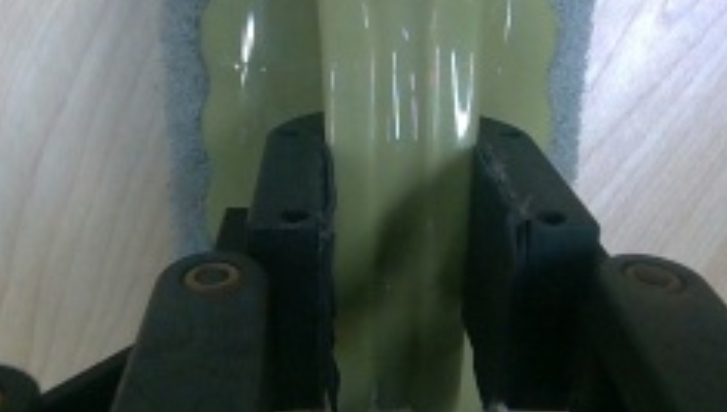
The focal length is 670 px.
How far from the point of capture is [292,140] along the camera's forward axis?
96 millimetres

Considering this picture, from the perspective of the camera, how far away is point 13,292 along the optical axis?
0.600 ft

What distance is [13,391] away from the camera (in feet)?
0.197

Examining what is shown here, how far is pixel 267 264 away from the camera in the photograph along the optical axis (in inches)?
3.07

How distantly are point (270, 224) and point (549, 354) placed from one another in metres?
0.037

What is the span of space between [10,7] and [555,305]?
0.157 meters

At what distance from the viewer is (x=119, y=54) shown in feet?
0.559

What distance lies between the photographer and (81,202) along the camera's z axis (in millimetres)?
178

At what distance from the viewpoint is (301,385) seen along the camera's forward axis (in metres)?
0.083

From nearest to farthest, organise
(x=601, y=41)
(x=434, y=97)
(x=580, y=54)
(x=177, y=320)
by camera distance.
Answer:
(x=177, y=320) → (x=434, y=97) → (x=580, y=54) → (x=601, y=41)

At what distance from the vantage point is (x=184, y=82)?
12.6cm

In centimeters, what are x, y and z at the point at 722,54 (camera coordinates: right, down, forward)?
(9.0, -3.8, 17.1)

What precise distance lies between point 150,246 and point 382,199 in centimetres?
10.6

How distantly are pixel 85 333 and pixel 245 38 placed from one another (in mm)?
114

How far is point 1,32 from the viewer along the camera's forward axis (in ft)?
0.554

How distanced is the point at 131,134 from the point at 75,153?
0.053ft

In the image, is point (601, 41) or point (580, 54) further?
point (601, 41)

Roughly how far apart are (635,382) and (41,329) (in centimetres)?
16.7

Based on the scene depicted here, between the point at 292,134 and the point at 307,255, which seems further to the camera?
the point at 292,134

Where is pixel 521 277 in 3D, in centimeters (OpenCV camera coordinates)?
(1.8, 0.8, 7.9)

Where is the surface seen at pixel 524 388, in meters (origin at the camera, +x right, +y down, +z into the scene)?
(0.019, 0.022, 0.085)

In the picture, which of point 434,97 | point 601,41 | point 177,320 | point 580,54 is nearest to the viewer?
point 177,320

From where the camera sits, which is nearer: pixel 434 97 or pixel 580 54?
pixel 434 97
